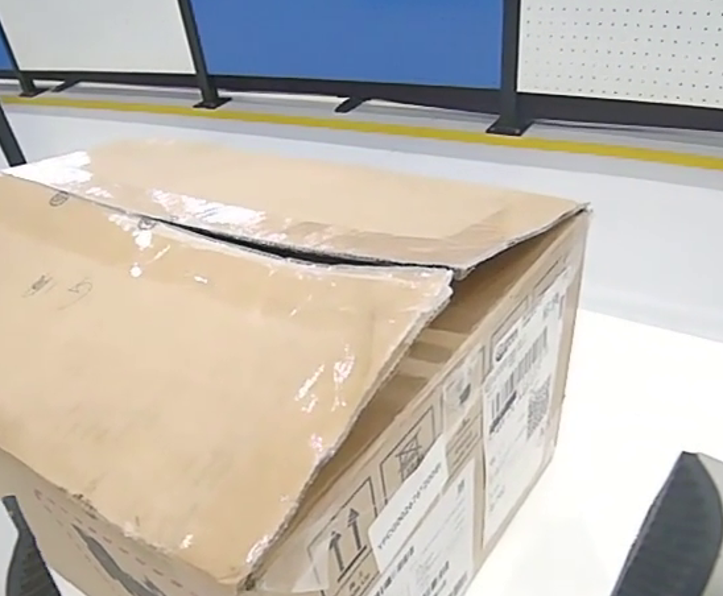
Of pixel (162, 491) and pixel (118, 305), the more remote from the camera is pixel (118, 305).
Seen from the camera, of pixel (224, 77) and pixel (647, 459) the further one is pixel (224, 77).
From the lens, pixel (67, 16) is about 3.41 m away.
Relative to the camera, pixel (127, 120) sits at a depth of 3.14 m.
The camera sees pixel (119, 95) at a depth of 3.55 m.
